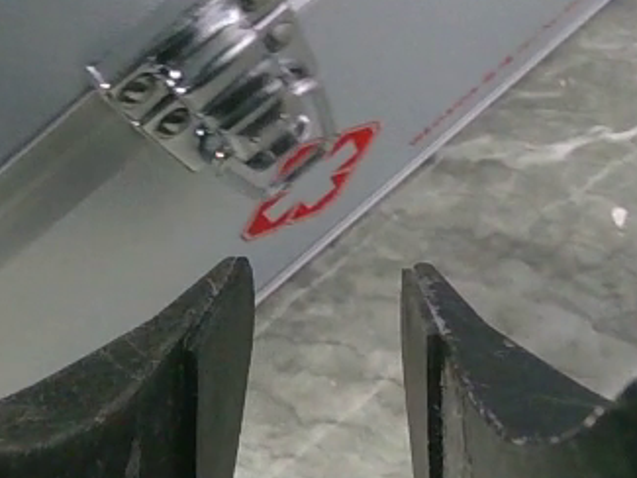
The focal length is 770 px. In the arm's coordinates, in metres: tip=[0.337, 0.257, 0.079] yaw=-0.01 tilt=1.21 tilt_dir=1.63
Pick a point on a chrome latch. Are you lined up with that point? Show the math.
Chrome latch: pixel (204, 104)
Where the gripper would land if lowered vertically: (390, 323)
Gap right in the picture ~ -0.010 m
Gap up in the picture ~ 0.015 m
Picture right, in the arm's axes = (cos(yaw), sin(yaw)) = (cos(-0.01), sin(-0.01)) = (1.000, -0.010)
Picture up, in the arm's axes = (-sin(yaw), cos(yaw)) = (0.010, 1.000)
Move = gap right * picture right + gap up * picture up = -0.010 * (1.000, -0.010) + 0.015 * (0.010, 1.000) = (-0.010, 0.015) m
Target = tip + move = (0.337, 0.257) + (-0.010, 0.015) = (0.327, 0.272) m
Length of the move = sqrt((-0.010)**2 + 0.015**2) = 0.018 m
Lined up (within 0.02 m)? 0.018 < 0.02, so yes
